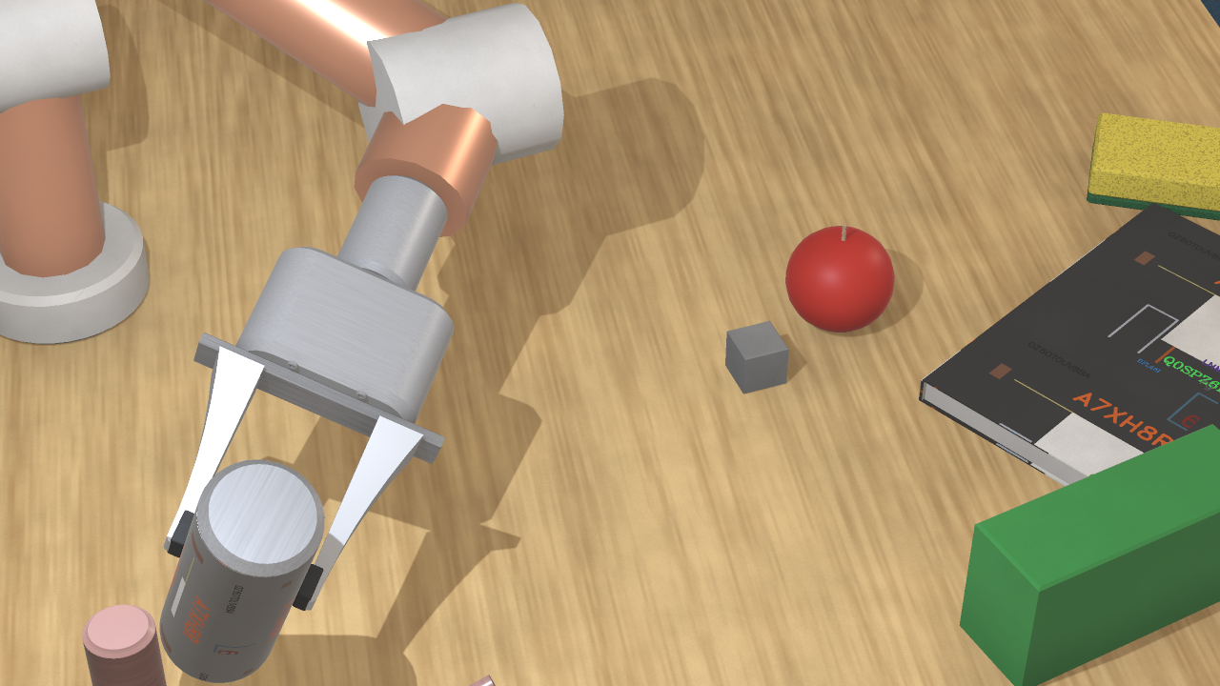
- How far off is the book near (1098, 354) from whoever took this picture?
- I'd estimate 1.26m.
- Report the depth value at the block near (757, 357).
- I'd say 1.25m.
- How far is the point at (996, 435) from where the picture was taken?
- About 1.23m from the camera.
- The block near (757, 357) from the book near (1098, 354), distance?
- Around 0.19m, point to point.
